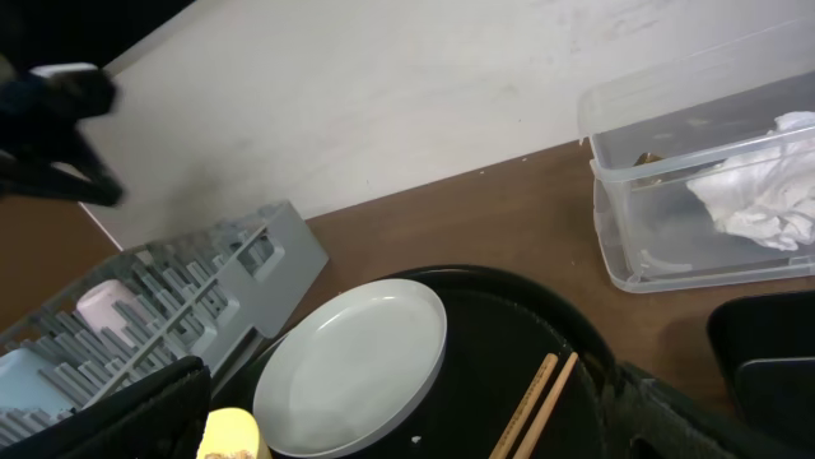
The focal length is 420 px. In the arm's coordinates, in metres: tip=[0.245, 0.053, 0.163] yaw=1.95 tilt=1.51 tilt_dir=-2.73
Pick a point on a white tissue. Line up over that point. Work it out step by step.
White tissue: pixel (754, 190)
Going straight down, the gripper lands: below the picture
Gap right in the picture ≈ 0.188 m
Gap up in the picture ≈ 0.171 m
Picture right, in the arm's axes = (cos(yaw), sin(yaw)) = (cos(1.95), sin(1.95)) = (-0.370, 0.929)
Picture up, in the arm's axes = (-sin(yaw), cos(yaw)) = (-0.929, -0.370)
Move = gap right · picture right + gap up · picture up = 0.188 · (-0.370, 0.929) + 0.171 · (-0.929, -0.370) = (-0.228, 0.111) m
Target = tip + move = (0.245, 0.053) + (-0.228, 0.111) = (0.017, 0.164) m
Distance to move = √((-0.228)² + 0.111²) = 0.254 m
Lined up already (within 0.02 m)? 0.254 ≥ 0.02, so no
